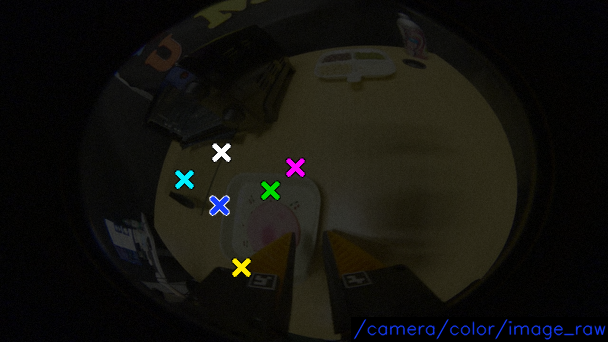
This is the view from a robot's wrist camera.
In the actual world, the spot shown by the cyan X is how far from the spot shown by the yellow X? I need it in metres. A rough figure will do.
Just about 0.39 m.
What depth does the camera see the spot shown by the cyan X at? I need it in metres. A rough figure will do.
0.32 m, roughly.
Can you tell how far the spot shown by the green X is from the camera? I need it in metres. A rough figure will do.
0.20 m from the camera.
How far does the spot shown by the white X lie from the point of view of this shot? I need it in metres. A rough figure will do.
Somewhere near 0.28 m.
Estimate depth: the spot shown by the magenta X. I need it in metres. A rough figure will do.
Estimated at 0.20 m.
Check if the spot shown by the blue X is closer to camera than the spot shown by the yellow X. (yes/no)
No.
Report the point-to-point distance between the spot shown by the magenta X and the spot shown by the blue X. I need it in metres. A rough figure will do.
They're about 0.17 m apart.
